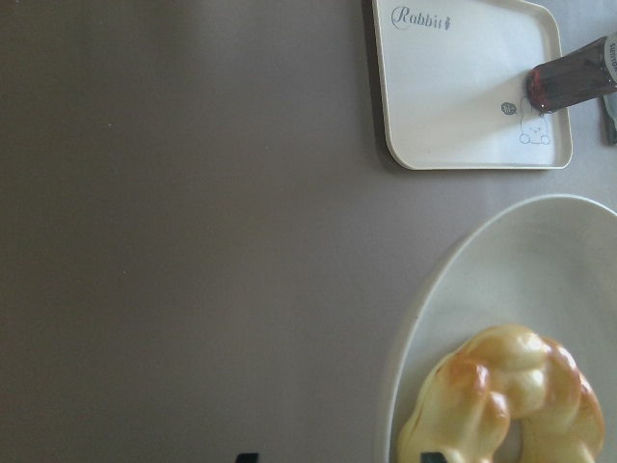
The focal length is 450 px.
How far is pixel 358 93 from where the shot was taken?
462mm

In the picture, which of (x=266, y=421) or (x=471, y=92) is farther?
(x=471, y=92)

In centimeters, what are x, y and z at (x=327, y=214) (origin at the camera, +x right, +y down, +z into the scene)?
(1.8, -1.9, 43.5)

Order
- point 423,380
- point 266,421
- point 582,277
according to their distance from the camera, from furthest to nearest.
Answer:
1. point 266,421
2. point 582,277
3. point 423,380

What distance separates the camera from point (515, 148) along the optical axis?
56.4 cm

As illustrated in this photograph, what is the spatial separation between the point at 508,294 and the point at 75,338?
0.295 meters

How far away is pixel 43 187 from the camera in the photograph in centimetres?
32.7

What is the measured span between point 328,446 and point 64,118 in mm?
359

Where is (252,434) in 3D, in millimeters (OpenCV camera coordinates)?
(-49, 172, 385)

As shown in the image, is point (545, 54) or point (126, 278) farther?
point (545, 54)

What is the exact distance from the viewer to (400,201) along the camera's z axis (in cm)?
47.7

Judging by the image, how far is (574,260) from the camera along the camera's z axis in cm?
23.2

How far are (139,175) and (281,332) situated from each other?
0.593 ft

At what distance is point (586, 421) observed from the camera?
191 millimetres

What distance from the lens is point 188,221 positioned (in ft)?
1.225

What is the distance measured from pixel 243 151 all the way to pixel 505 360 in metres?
0.288

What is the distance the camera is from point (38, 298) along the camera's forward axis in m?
0.321

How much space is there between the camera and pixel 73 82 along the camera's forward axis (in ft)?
1.119

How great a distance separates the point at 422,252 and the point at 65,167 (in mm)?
348

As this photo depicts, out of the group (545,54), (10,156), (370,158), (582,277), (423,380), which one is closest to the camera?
(423,380)

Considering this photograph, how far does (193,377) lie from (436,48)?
1.426ft

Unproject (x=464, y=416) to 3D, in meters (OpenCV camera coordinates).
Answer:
(0.056, 0.065, 0.161)

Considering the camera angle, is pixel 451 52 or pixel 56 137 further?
pixel 451 52
